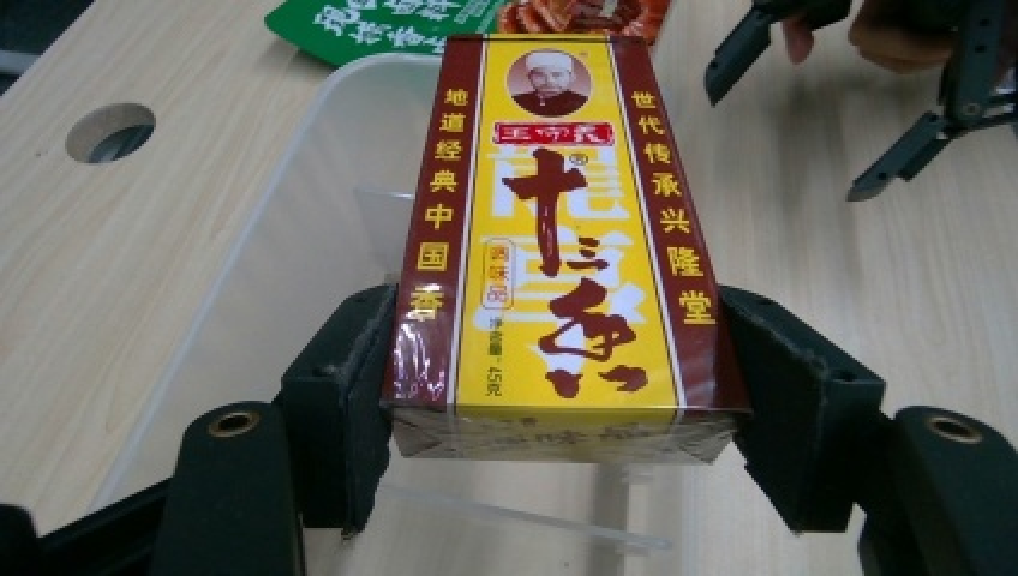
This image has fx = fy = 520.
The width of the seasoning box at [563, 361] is 0.051 m.
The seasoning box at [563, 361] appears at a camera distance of 0.076 m.
